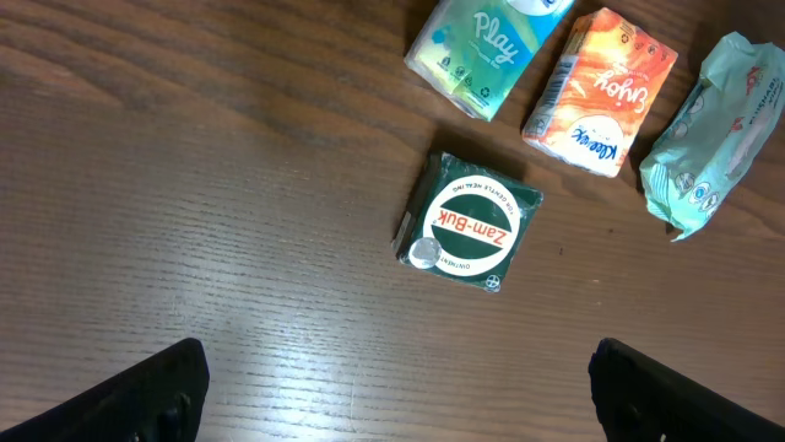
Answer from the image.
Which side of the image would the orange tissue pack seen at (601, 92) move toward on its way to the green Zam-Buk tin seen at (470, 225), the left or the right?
left
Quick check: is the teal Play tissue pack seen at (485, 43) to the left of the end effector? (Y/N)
N
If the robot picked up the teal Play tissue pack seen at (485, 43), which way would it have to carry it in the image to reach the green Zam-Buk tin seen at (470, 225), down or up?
down
